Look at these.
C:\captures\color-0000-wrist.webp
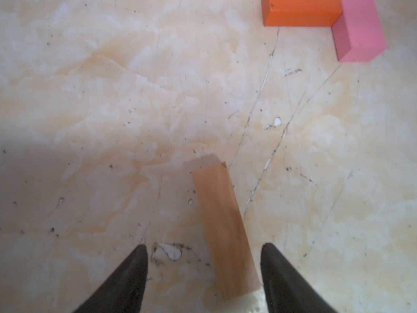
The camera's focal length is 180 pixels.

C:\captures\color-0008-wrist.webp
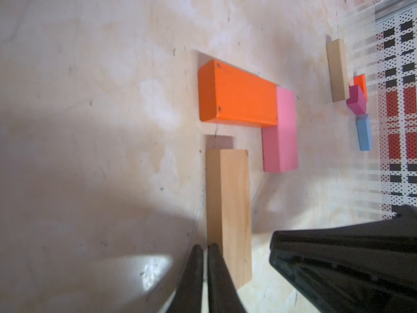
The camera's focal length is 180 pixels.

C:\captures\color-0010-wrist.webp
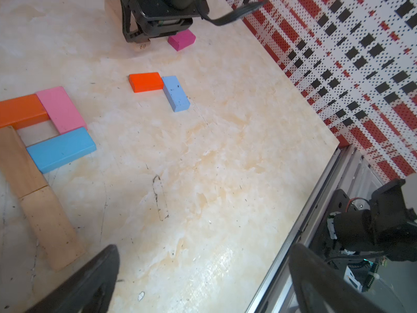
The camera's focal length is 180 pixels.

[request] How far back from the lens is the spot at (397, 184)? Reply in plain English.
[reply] The spot at (397, 184) lies at roughly 25.0 cm from the camera.
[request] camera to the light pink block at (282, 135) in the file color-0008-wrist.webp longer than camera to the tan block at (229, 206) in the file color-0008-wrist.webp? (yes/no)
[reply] yes
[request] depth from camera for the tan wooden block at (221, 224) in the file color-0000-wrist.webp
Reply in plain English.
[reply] The tan wooden block at (221, 224) in the file color-0000-wrist.webp appears at a camera distance of 11.1 cm.
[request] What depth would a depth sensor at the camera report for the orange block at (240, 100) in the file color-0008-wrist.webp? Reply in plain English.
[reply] The distance between the lens and the orange block at (240, 100) in the file color-0008-wrist.webp is 10.2 cm.
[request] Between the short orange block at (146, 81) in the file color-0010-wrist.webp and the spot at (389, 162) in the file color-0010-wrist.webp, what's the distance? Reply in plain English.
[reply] Taking depth into account, the short orange block at (146, 81) in the file color-0010-wrist.webp and the spot at (389, 162) in the file color-0010-wrist.webp are 64.6 cm apart.
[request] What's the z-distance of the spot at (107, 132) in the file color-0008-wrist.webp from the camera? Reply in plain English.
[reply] In camera coordinates, the spot at (107, 132) in the file color-0008-wrist.webp has a depth of 7.1 cm.
